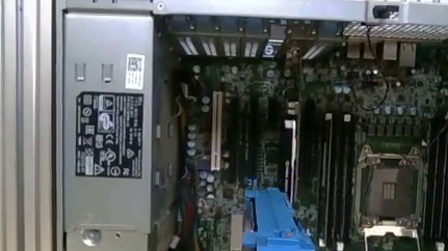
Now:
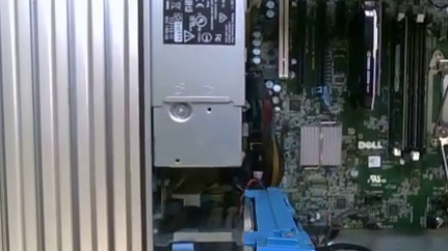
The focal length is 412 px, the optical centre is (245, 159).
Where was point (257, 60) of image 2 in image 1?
[191, 152]
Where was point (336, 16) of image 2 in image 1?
[269, 110]
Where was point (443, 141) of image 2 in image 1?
[367, 232]
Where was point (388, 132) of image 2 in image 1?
[317, 220]
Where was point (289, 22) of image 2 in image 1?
[222, 117]
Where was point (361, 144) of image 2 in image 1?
hidden
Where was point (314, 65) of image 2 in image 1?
[247, 156]
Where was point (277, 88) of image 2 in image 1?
[210, 178]
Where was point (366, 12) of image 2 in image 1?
[286, 124]
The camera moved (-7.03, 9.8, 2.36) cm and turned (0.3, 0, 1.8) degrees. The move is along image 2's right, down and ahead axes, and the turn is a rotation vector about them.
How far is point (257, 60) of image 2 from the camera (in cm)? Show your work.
Same point in image 1: (191, 152)
Lens distortion: small
Corrected for the turn = (191, 152) rotated by (-0.3, 0, -1.8) degrees = (191, 156)
Disparity in y = 156 − 60 = 96 px
Pixels from centre = 156 − 159 = -3 px
Depth = (focal length × move down − pixels from centre × move ahead) / disparity = (412 × 9.8 − (-3) × 2.36) / 96 = (4037.6 − (-7.08)) / 96 = 4044.68 / 96 = 42.1 cm
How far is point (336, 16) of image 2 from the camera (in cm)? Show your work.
Same point in image 1: (269, 110)
Lens distortion: small
Corrected for the turn = (269, 110) rotated by (-0.3, 0, -1.8) degrees = (267, 111)
Disparity in y = 111 − 16 = 95 px
Pixels from centre = 111 − 159 = -48 px
Depth = (focal length × move down − pixels from centre × move ahead) / disparity = (412 × 9.8 − (-48) × 2.36) / 95 = (4037.6 − (-113.28)) / 95 = 4150.88 / 95 = 43.7 cm
